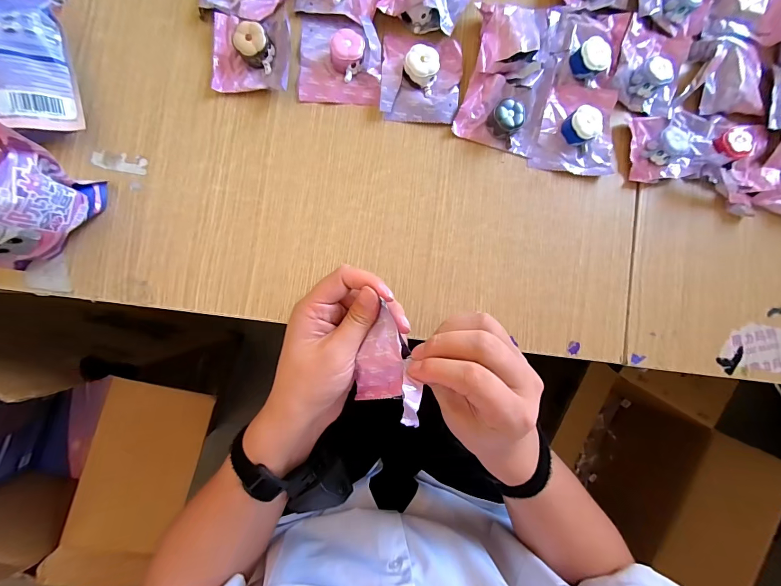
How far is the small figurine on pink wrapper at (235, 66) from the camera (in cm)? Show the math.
Edge pixels: (280, 9), (280, 90)
Real size ≈ 8.0 cm
Size in pixels = 90 - 9 = 81 px
Focal length ≈ 340 px
Depth = focal length * real size / size in pixels = 340 * 8.0 / 81 = 33.6 cm
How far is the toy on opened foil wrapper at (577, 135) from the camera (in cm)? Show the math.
Edge pixels: (572, 84), (572, 174)
Real size ≈ 9.4 cm
Size in pixels = 174 - 84 = 90 px
Depth = focal length * real size / size in pixels = 340 * 9.4 / 90 = 35.5 cm
